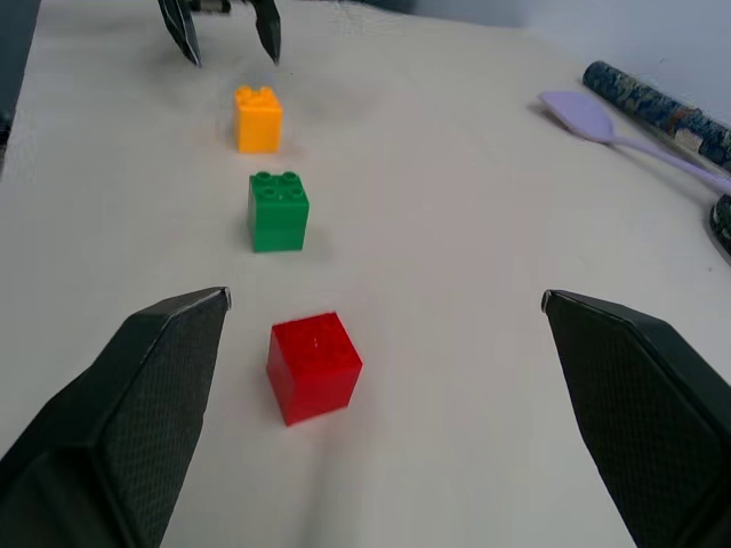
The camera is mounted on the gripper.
<question>i need the depth for pixel 262,175
(A) 2018 mm (B) 264 mm (C) 520 mm (D) 1024 mm</question>
<answer>B</answer>
<question>Can you tell how far pixel 700,488 is from the camera?
(A) 213 mm (B) 57 mm (C) 110 mm</question>
<answer>B</answer>
<question>Estimate the distance between the camera and the red cube near 312,365.
(A) 91 mm (B) 177 mm</question>
<answer>B</answer>
